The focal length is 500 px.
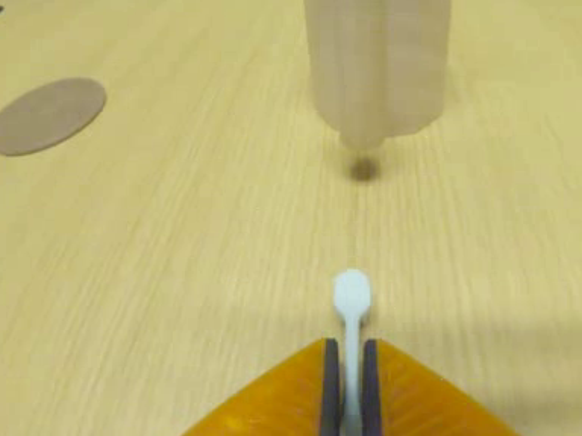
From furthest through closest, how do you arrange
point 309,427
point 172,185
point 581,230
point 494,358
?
point 172,185
point 581,230
point 494,358
point 309,427

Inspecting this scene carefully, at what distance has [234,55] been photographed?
1.144 ft

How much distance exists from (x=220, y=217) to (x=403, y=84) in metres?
0.118

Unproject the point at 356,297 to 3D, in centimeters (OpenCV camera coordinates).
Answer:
(2.4, 3.3, 17.9)

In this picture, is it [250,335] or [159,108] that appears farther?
[159,108]

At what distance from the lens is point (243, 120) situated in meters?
0.284

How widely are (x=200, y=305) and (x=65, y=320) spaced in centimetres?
6.2

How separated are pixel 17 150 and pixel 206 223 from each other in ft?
0.537

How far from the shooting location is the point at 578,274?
7.02 inches

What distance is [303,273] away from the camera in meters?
0.201

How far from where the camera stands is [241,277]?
0.666ft

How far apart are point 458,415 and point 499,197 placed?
14.1cm

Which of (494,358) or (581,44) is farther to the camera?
(581,44)

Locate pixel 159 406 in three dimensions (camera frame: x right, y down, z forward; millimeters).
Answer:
(-48, 78, 164)

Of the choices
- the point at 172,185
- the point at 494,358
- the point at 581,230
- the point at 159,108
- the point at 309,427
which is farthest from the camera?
the point at 159,108

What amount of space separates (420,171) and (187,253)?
118mm

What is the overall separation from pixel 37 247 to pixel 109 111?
128 mm

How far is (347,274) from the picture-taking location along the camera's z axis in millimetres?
187

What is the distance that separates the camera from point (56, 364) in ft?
0.591

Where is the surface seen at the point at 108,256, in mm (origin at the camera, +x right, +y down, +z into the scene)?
(-84, 21, 220)

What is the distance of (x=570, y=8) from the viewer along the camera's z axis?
1.195 feet

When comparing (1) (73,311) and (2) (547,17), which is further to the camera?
(2) (547,17)

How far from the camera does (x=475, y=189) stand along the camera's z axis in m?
0.221
